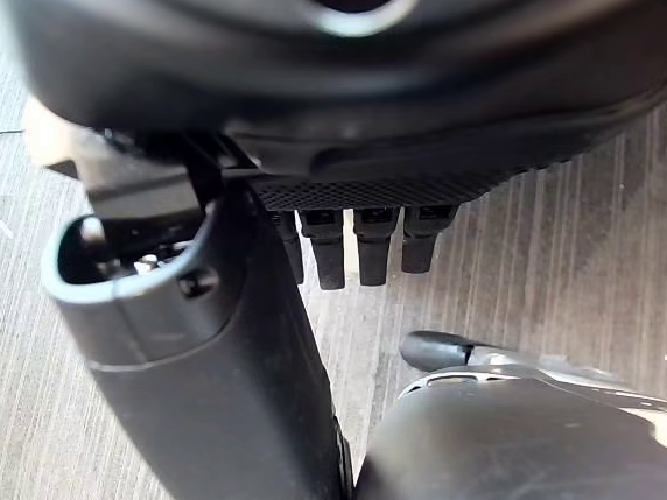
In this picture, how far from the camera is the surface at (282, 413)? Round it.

7 cm

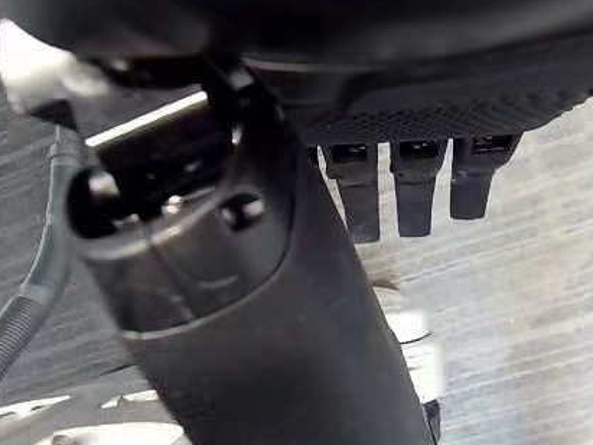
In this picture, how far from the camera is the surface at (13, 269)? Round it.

78 cm

